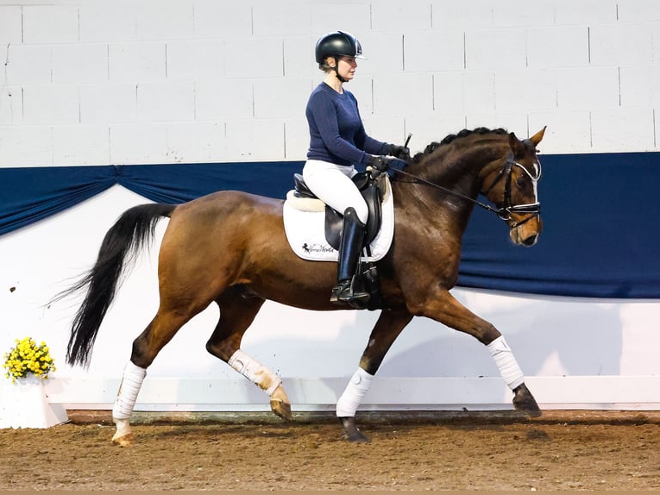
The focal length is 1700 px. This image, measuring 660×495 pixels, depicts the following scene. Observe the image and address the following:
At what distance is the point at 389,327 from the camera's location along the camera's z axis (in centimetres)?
1007

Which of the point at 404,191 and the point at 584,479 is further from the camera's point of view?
the point at 404,191

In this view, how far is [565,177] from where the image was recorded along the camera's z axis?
11.7m

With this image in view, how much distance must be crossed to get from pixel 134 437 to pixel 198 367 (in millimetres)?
2251

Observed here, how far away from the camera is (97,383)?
37.2 feet

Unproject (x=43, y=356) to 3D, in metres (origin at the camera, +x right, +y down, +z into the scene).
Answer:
(-1.89, 0.72, 11.18)

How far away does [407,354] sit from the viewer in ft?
39.4

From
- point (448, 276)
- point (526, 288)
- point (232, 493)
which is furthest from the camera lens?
point (526, 288)

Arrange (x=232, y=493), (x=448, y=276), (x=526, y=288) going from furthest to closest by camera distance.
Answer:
1. (x=526, y=288)
2. (x=448, y=276)
3. (x=232, y=493)

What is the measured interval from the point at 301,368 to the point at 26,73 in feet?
9.98

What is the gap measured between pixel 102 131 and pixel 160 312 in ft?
10.2

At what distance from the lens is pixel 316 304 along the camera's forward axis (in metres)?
9.98

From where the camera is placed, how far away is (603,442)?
9399 mm

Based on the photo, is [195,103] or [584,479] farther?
[195,103]

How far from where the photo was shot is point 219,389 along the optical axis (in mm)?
11304

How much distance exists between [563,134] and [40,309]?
4.04 metres

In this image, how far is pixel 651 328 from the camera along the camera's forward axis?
1166cm

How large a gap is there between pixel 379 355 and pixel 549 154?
8.17ft

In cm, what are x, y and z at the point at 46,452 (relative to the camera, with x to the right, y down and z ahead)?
(-160, 116, 959)

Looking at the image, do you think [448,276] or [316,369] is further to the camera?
[316,369]

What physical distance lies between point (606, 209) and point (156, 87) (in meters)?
3.41

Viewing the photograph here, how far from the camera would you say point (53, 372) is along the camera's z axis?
39.6ft

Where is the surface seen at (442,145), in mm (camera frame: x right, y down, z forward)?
(644, -587, 9742)
